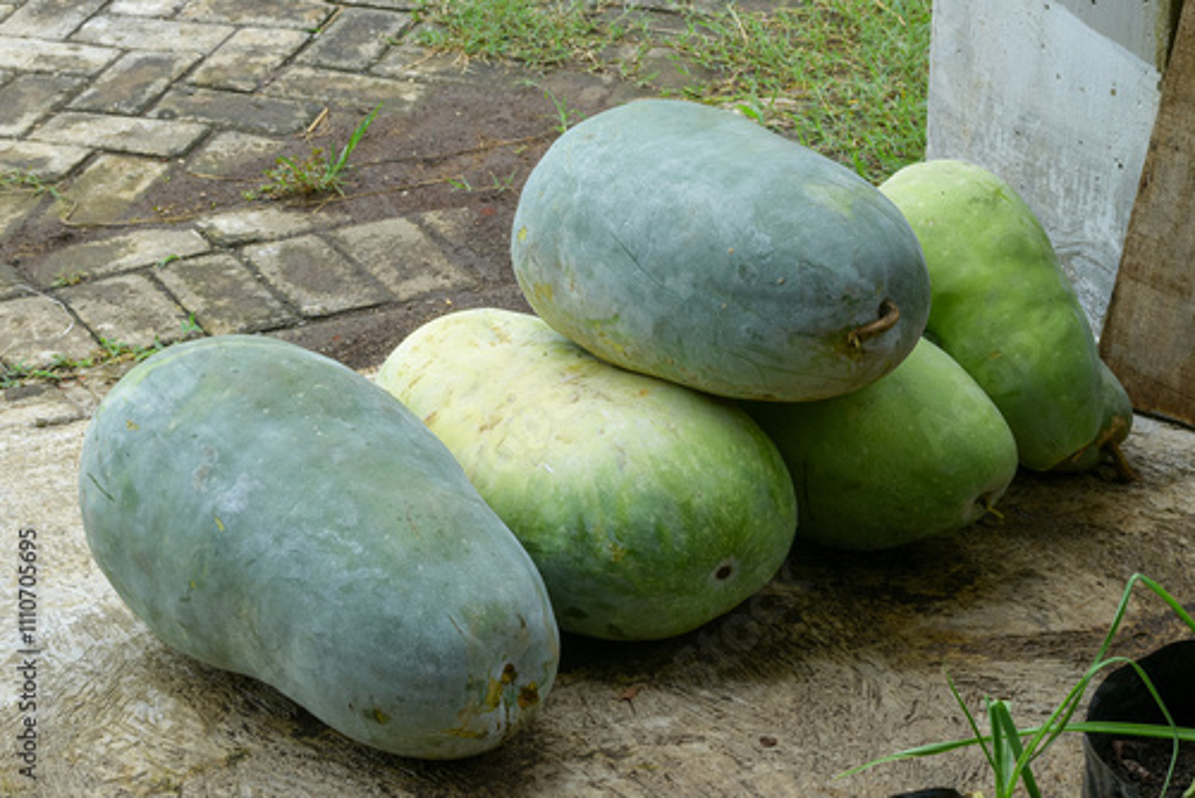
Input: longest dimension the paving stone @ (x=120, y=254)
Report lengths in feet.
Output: Roughly 0.7 feet.
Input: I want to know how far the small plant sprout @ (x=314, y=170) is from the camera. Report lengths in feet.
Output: Depth: 8.3 feet.
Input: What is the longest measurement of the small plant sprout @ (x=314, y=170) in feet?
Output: It comes to about 0.6 feet.
